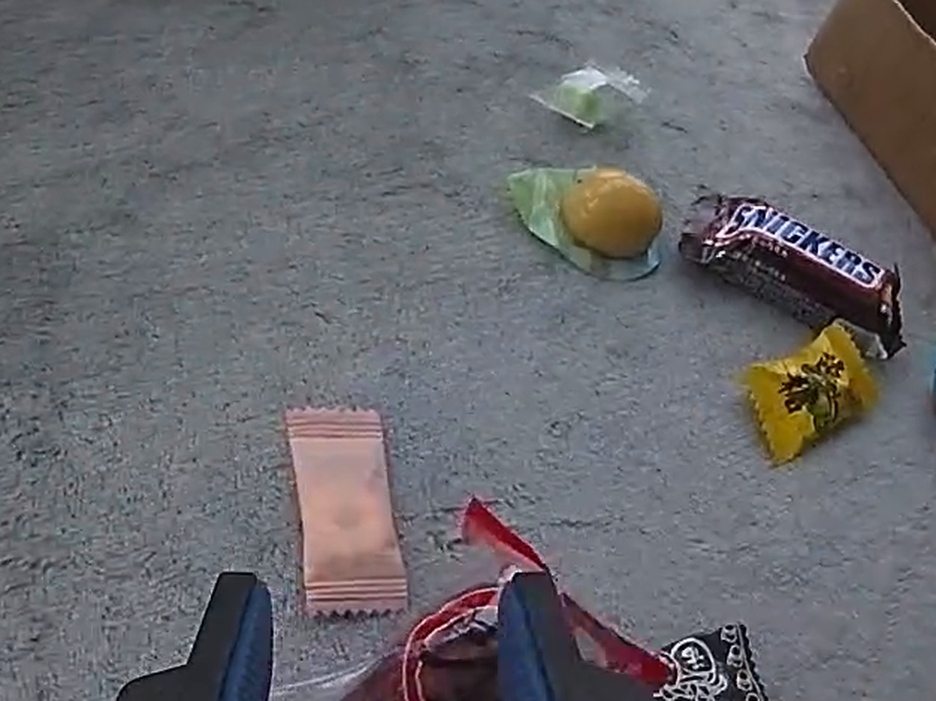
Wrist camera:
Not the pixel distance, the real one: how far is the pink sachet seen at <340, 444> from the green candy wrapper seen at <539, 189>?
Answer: 0.108 metres.
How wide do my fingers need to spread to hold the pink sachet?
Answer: 0.020 metres.
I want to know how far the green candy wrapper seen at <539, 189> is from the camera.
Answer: 0.269 metres.
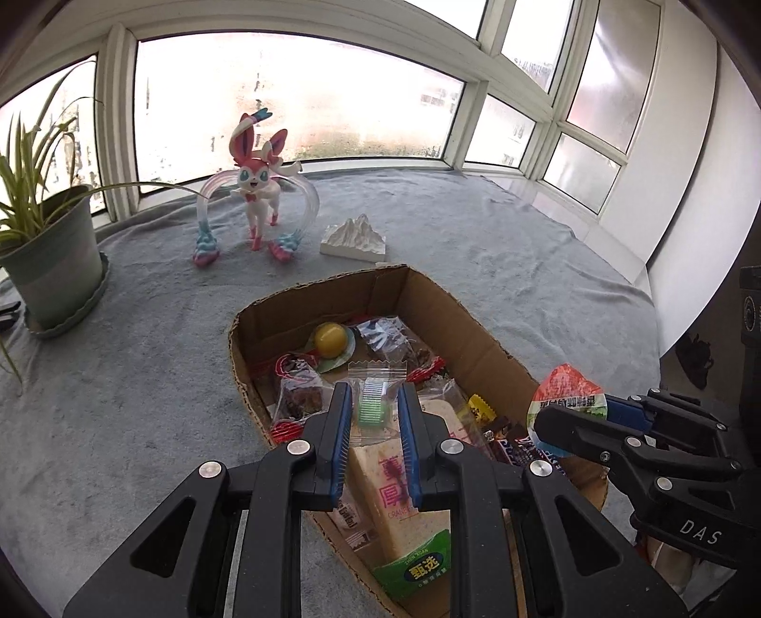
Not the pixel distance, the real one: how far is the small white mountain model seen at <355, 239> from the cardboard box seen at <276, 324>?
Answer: 0.183 metres.
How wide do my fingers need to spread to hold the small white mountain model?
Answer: 0.054 metres.
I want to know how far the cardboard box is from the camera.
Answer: 0.214 metres.
